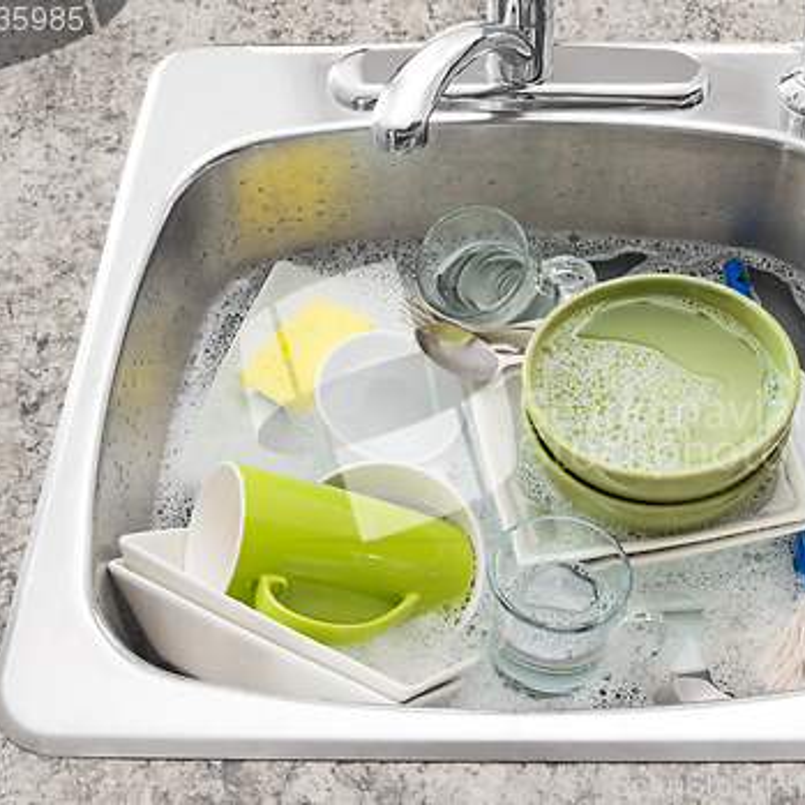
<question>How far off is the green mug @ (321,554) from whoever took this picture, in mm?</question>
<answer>About 981 mm</answer>
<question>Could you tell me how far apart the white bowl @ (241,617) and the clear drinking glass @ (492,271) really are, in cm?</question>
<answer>About 30.3 cm</answer>
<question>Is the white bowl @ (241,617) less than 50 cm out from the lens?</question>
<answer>No</answer>
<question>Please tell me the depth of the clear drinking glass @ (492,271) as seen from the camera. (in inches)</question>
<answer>About 45.4 in</answer>
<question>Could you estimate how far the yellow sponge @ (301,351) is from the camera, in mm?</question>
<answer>About 1119 mm</answer>
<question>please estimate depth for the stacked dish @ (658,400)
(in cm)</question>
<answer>About 104.2 cm</answer>
